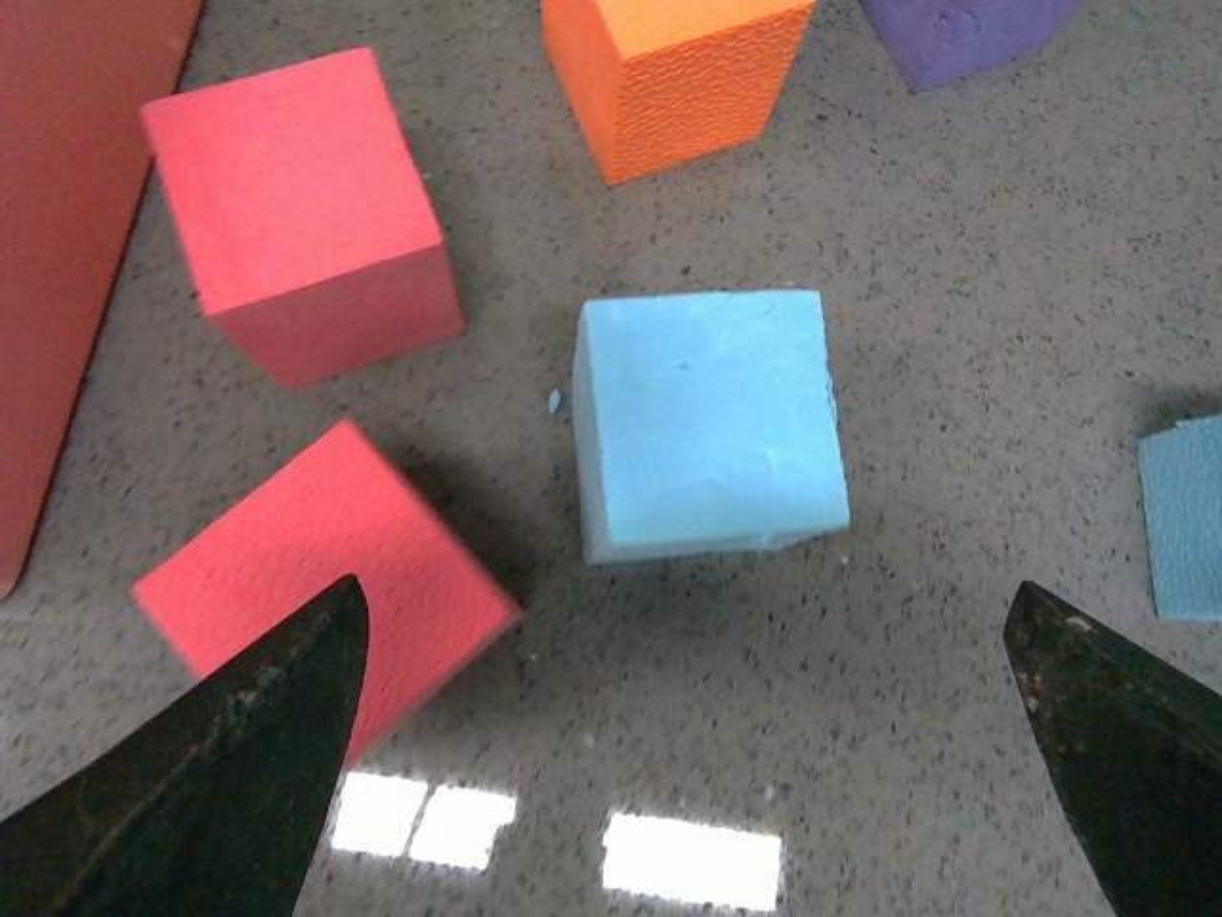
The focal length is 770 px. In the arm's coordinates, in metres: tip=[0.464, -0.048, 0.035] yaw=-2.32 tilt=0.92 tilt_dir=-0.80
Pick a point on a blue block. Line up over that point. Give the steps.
Blue block: pixel (1177, 459)
Where the gripper would land: (603, 711)
Offset right in the image ≈ 0.177 m
Offset up in the image ≈ 0.076 m
Image right, in the arm's axes = (cos(yaw), sin(yaw)) = (cos(-2.32), sin(-2.32)) = (-0.681, -0.732)
Image up, in the arm's axes = (-sin(yaw), cos(yaw)) = (0.732, -0.681)
Move = offset right * image right + offset up * image up = 0.177 * (-0.681, -0.732) + 0.076 * (0.732, -0.681) = (-0.065, -0.181) m
Goal = tip + move = (0.464, -0.048) + (-0.065, -0.181) = (0.399, -0.229) m
Distance to move = sqrt((-0.065)^2 + (-0.181)^2) = 0.192 m
Lined up before the move (within 0.02 m)? 0.192 >= 0.02, so no
